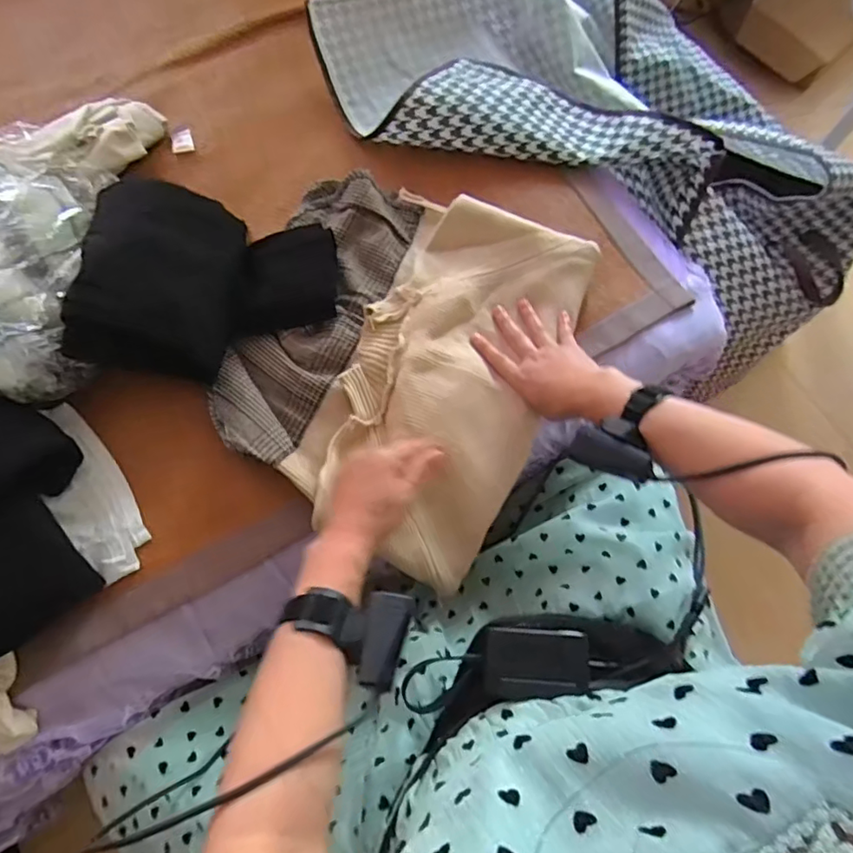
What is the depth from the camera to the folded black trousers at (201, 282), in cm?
61.8
